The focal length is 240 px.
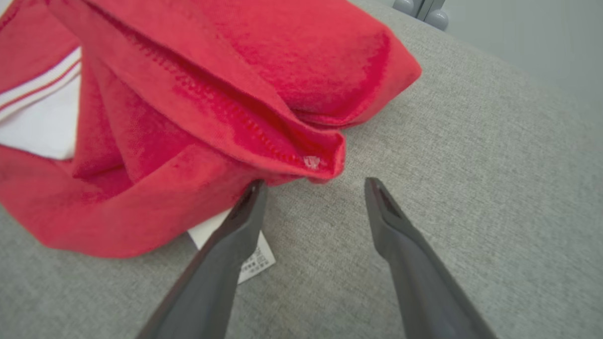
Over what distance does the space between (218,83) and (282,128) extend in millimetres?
29

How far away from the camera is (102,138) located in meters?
0.097

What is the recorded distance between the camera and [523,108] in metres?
0.165

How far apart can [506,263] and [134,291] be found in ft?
0.565

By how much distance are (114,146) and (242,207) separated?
2.34 inches

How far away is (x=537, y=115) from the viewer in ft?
0.534

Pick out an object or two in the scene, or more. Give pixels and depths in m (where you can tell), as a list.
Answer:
- label (259, 259)
- garment (186, 87): 0.083 m

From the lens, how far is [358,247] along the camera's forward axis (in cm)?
11.4

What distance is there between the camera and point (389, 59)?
10.5 cm

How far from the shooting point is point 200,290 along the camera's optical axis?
0.206 ft

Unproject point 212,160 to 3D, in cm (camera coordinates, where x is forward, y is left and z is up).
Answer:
(9.1, 3.3, 0.3)

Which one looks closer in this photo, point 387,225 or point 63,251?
point 387,225

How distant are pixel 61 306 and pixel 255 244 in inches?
3.66

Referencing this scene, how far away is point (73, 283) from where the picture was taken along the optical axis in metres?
0.105

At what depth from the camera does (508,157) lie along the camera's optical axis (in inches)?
5.60

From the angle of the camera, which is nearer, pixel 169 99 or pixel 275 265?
pixel 169 99

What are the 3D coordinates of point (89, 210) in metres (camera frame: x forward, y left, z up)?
(0.105, 0.093, -0.018)
